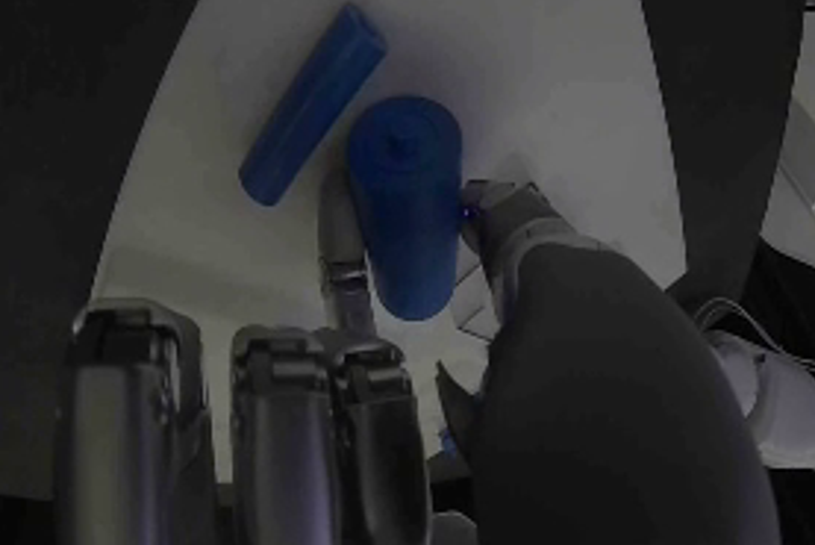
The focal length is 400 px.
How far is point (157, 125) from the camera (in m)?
0.092
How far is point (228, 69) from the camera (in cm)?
9.1
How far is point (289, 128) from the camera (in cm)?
9.6
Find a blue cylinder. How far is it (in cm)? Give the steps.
Pixel: (348, 51)
Opposite edges: (250, 193), (370, 21)
Size in the image = √((370 - 250)² + (193 - 21)²) = 210 px
Physical size ≈ 5.0 cm
Depth = focal length × physical size / size in the image = 400 × 5.0 / 210 = 9.5 cm
